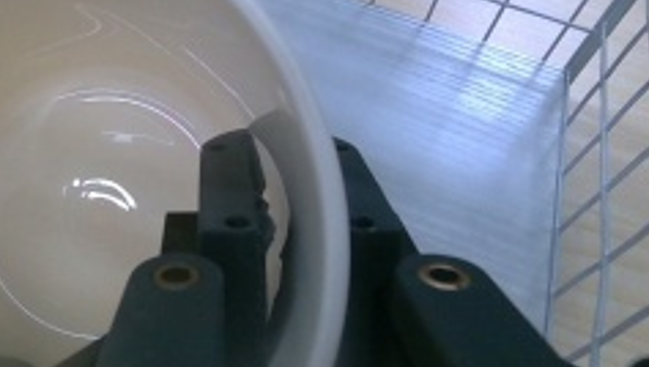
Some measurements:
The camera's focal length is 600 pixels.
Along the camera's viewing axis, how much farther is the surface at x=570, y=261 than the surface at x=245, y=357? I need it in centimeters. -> 13.2 cm.
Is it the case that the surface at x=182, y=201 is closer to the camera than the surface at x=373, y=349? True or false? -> False.
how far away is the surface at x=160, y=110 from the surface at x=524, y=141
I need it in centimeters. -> 14.3 cm.
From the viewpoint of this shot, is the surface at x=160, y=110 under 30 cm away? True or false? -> True.
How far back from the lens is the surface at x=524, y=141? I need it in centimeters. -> 23.6 cm.
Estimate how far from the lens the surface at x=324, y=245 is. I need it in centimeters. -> 7.9 cm.
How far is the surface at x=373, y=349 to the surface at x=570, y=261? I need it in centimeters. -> 14.8 cm.
